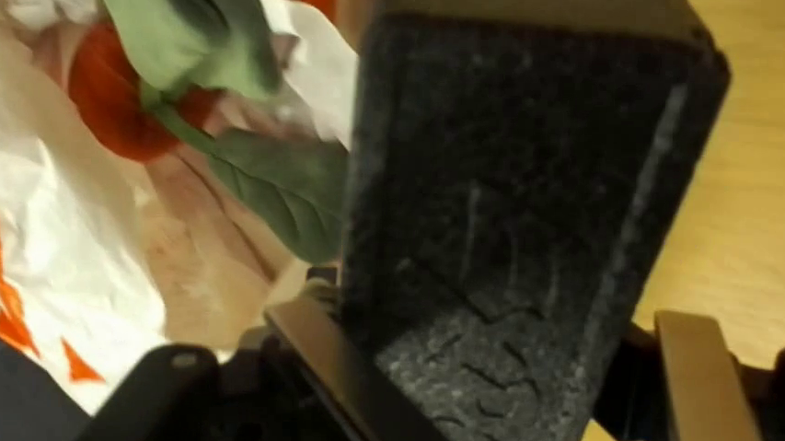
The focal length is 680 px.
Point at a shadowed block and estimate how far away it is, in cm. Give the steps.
Pixel: (514, 200)
Endpoints: (347, 195), (669, 229)
Span in pixels = sqrt((669 - 347)^2 + (229 - 195)^2) = 324 px
True span: about 5.0 cm
Distance from the camera = focal length * true span / span in pixels = 680 * 5.0 / 324 = 10.5 cm
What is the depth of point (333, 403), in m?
0.095
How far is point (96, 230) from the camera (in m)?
0.259
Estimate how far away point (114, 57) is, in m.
0.304
